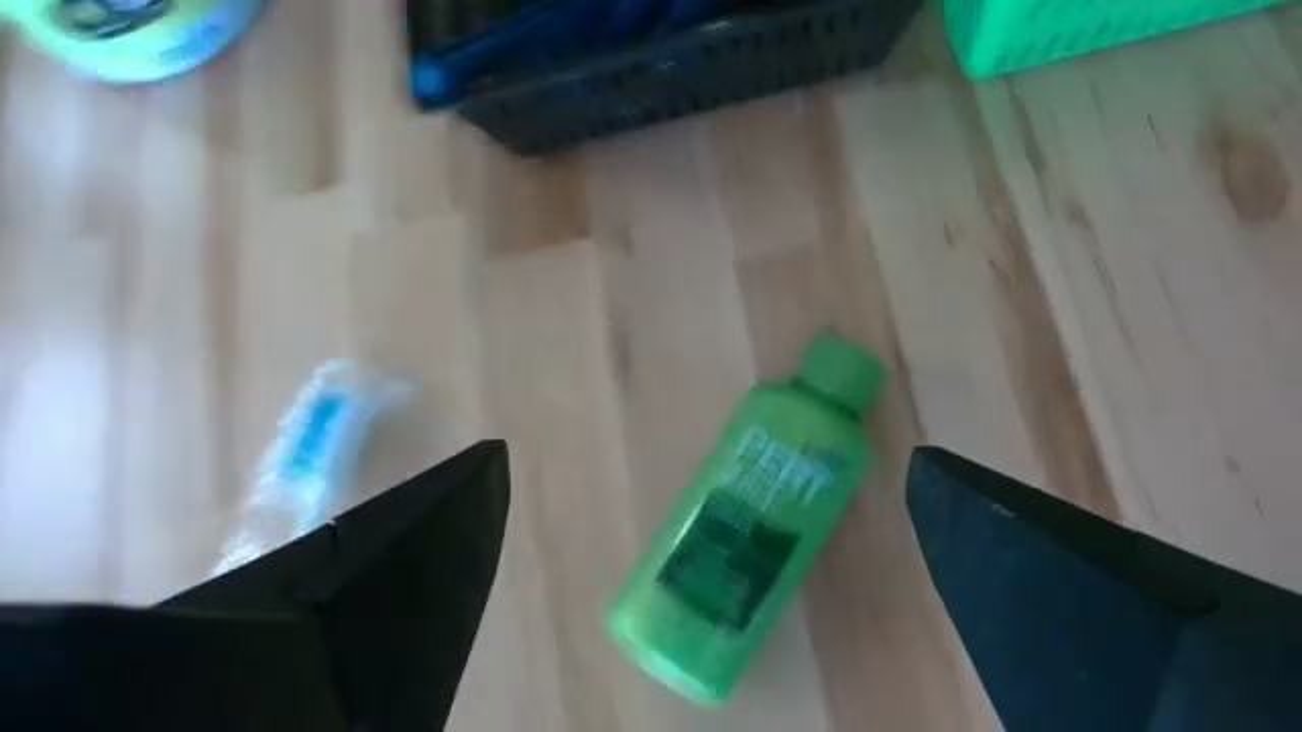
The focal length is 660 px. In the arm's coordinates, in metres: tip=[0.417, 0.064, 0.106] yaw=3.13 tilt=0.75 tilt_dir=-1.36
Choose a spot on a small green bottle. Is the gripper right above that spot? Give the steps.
Small green bottle: pixel (747, 517)
Where the gripper would land: (750, 539)
Offset right in the image: about -0.001 m
Offset up in the image: about 0.006 m
Image right, in the arm's axes = (cos(yaw), sin(yaw)) = (cos(3.13), sin(3.13)) = (-1.000, 0.012)
Image up, in the arm's axes = (-sin(yaw), cos(yaw)) = (-0.012, -1.000)
Move = offset right * image right + offset up * image up = -0.001 * (-1.000, 0.012) + 0.006 * (-0.012, -1.000) = (0.001, -0.006) m
Goal = tip + move = (0.417, 0.064) + (0.001, -0.006) = (0.418, 0.058) m
Length of the move = sqrt(0.001^2 + (-0.006)^2) = 0.006 m
Lined up (within 0.02 m)? 0.006 < 0.02, so yes
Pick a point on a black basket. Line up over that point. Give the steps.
Black basket: pixel (654, 82)
Where the gripper would land: (750, 539)
Offset right in the image: about -0.020 m
Offset up in the image: about 0.133 m
Image right, in the arm's axes = (cos(yaw), sin(yaw)) = (cos(3.13), sin(3.13)) = (-1.000, 0.012)
Image up, in the arm's axes = (-sin(yaw), cos(yaw)) = (-0.012, -1.000)
Move = offset right * image right + offset up * image up = -0.020 * (-1.000, 0.012) + 0.133 * (-0.012, -1.000) = (0.018, -0.133) m
Goal = tip + move = (0.417, 0.064) + (0.018, -0.133) = (0.435, -0.069) m
Length of the move = sqrt(0.018^2 + (-0.133)^2) = 0.134 m
Lined up before moving (within 0.02 m)? 0.134 >= 0.02, so no
